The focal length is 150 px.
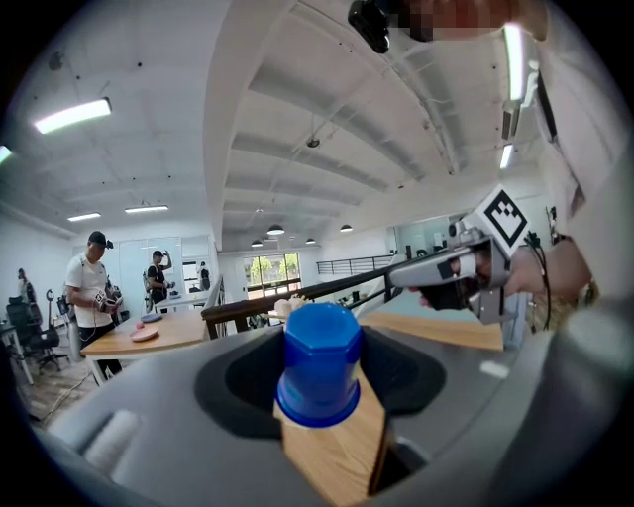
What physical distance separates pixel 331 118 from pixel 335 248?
213.98 inches

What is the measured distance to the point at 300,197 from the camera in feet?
17.724

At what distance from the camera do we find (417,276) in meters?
0.157

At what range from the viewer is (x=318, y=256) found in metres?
7.531

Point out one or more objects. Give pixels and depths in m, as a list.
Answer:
- blue cup (319, 360): 0.073 m

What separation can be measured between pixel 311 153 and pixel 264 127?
123.3cm

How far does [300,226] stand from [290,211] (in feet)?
3.864

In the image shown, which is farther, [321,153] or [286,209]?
[286,209]

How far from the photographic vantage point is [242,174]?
3.625 metres

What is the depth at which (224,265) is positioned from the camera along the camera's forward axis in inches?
233.15

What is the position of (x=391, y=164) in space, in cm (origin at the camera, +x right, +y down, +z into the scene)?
(219.1, -275.0, 403.3)

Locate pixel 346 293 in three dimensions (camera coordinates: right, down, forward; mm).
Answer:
(1410, 2366, 8339)

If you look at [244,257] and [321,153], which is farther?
[244,257]

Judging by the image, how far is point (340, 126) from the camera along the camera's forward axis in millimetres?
2210

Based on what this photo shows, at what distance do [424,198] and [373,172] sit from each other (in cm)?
214.5

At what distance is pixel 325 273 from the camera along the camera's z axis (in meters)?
7.119

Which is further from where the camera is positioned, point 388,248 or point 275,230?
point 388,248

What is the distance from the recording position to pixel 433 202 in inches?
177.70
